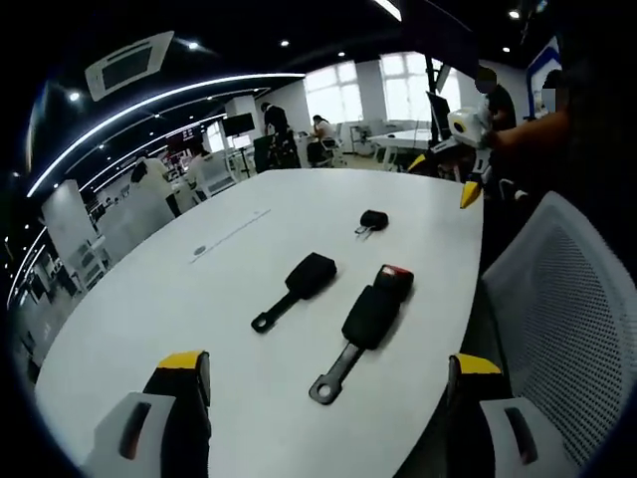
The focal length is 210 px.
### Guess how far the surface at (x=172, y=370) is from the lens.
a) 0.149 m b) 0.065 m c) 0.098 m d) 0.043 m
b

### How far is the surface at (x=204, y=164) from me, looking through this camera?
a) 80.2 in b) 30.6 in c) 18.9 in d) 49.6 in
a

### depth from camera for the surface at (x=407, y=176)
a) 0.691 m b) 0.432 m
a

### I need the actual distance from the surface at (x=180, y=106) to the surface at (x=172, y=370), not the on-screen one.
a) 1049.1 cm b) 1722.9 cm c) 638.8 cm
c

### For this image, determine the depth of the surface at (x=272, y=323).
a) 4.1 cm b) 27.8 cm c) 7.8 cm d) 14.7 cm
b

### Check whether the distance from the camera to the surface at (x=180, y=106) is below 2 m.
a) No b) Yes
a

